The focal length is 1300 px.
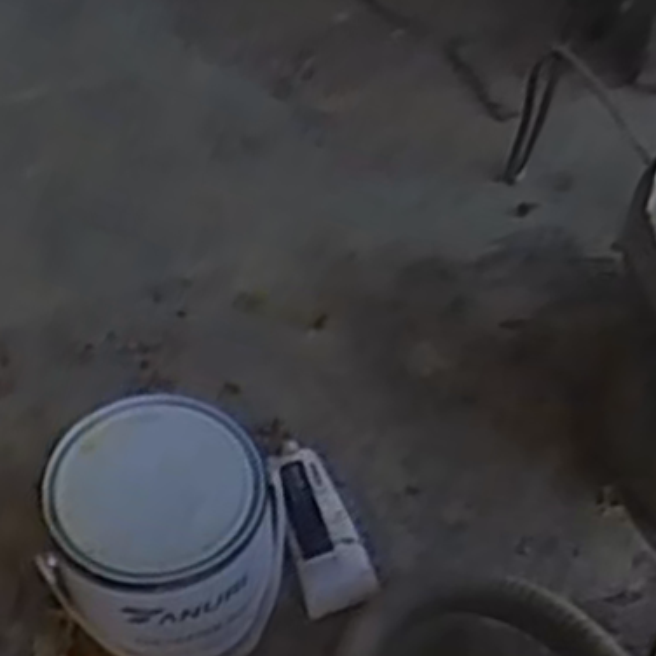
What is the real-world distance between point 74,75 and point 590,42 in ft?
1.709

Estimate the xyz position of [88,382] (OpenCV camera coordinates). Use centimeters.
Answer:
(-20.1, 4.6, 109.5)

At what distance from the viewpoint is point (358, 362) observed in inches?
44.45

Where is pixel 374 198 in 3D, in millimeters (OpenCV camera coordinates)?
(43, -120, 1221)

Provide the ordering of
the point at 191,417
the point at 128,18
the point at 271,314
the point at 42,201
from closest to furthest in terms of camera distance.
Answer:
the point at 191,417
the point at 271,314
the point at 42,201
the point at 128,18

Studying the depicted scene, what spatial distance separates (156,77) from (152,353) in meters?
0.348

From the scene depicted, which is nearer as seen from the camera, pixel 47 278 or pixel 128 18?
pixel 47 278

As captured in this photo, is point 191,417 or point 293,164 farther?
point 293,164

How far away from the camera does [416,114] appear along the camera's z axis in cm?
129.4

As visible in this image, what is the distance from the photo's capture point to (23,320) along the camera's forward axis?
1.150m

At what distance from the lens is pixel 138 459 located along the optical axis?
2.834ft

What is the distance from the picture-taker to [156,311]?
116.3cm

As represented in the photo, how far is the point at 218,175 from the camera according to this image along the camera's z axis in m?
1.242

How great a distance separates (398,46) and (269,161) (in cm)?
19.9

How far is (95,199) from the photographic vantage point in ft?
4.074

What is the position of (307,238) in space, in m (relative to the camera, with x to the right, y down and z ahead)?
(-0.018, -0.081, 1.186)

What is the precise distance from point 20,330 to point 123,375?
0.110m

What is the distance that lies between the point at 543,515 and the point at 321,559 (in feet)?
0.596

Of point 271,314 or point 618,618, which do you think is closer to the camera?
point 618,618

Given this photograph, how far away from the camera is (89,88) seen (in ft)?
4.370

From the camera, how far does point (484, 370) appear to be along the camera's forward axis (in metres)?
1.113

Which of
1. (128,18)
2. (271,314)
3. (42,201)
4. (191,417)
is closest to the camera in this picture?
(191,417)

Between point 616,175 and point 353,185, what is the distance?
0.244 meters
